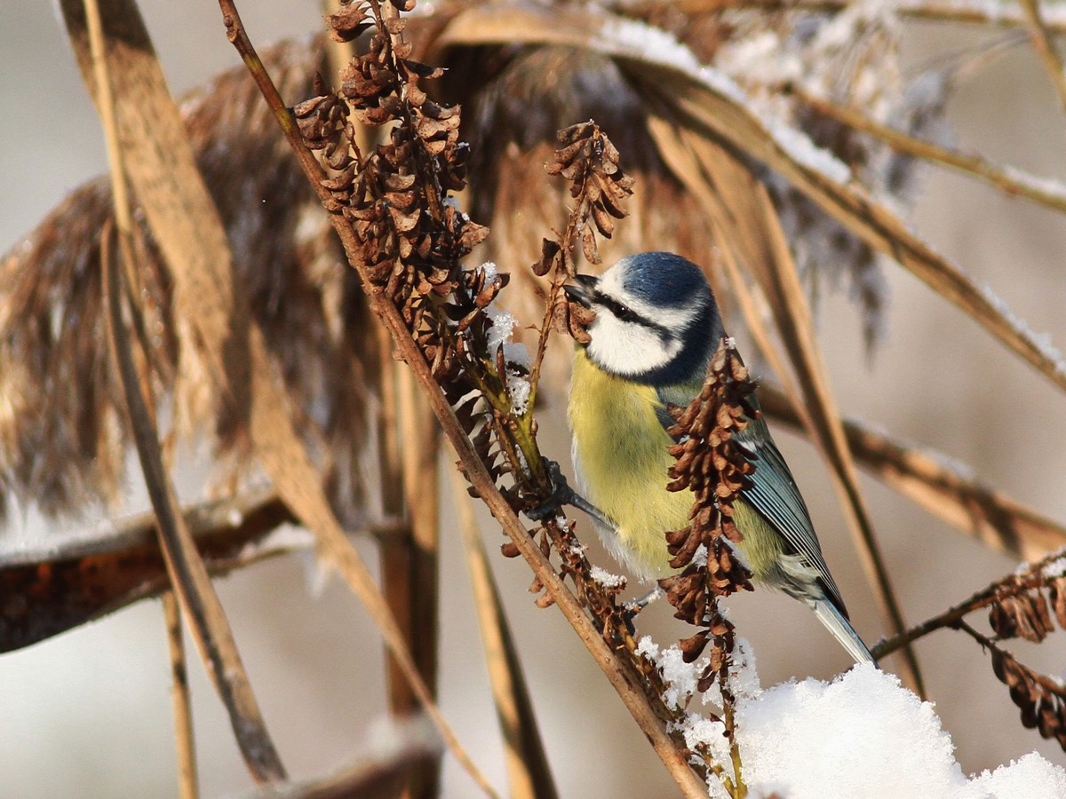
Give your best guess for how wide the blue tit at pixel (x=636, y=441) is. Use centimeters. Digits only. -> 4.6
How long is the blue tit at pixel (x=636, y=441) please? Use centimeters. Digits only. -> 11.0
